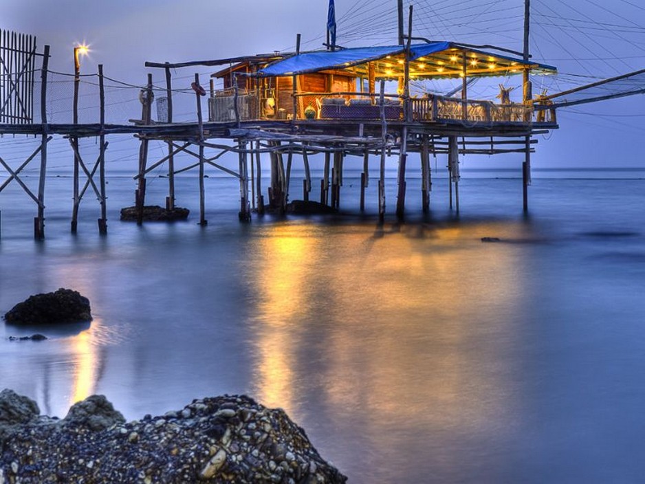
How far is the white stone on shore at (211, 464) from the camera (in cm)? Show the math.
Edges: (225, 451), (202, 478)
Actual size: about 21.1 cm
Apparent size = sqrt((225 - 202)^2 + (478 - 451)^2) = 35 px
Focal length: about 960 px
Distance from the camera = focal length * actual size / apparent size = 960 * 21.1 / 35 = 578.7 cm
